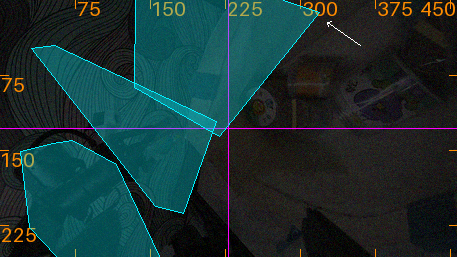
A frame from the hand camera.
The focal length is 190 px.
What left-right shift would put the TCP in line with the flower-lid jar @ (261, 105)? right by 100 mm
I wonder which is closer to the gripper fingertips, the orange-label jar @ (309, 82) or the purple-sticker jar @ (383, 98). the purple-sticker jar
